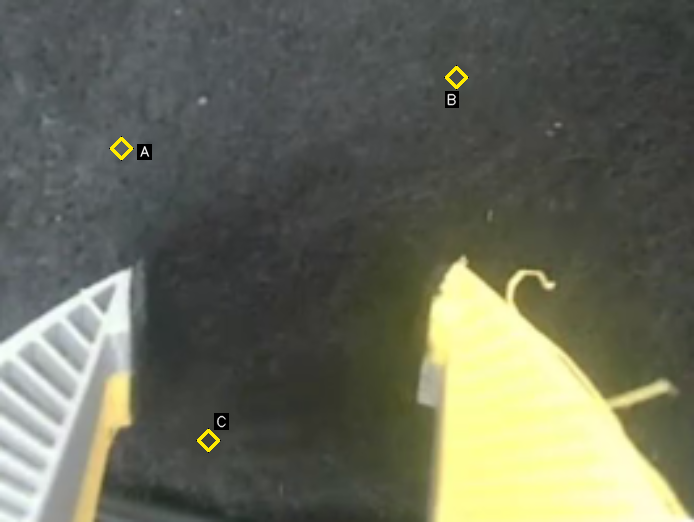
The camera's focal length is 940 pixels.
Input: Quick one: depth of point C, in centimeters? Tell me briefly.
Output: That's 13.4 centimetres.
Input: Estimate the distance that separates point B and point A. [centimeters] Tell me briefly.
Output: ~4.4 centimetres
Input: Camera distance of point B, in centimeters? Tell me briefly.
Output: About 12.1 centimetres.
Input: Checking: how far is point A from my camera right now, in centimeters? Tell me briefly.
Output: It's roughly 11.7 centimetres from the lens.
